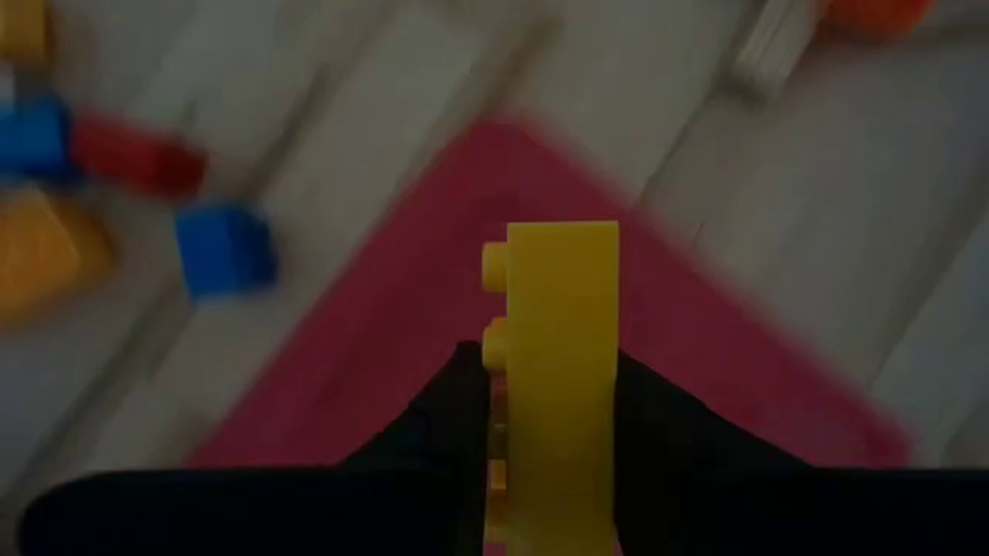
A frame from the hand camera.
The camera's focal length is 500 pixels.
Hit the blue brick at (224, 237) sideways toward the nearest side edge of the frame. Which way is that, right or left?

Left

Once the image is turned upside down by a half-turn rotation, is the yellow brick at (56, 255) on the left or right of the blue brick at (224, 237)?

Right

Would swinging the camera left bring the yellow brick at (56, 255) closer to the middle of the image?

Yes

